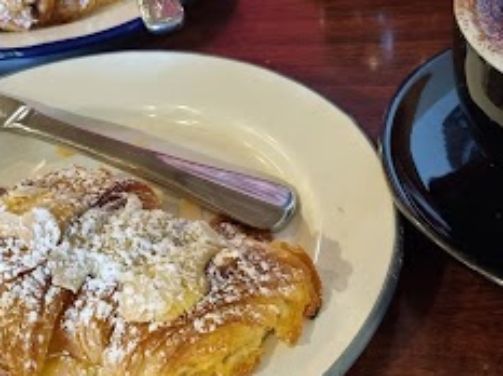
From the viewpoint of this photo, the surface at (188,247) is 48 centimetres away.
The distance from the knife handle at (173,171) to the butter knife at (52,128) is 6 centimetres.
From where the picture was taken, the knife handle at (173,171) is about 53 centimetres away.
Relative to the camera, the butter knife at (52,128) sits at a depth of 55 centimetres.
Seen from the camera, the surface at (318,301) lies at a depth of 47 centimetres.
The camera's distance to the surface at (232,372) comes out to 46 centimetres.
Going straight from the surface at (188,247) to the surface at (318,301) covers 5 centimetres.
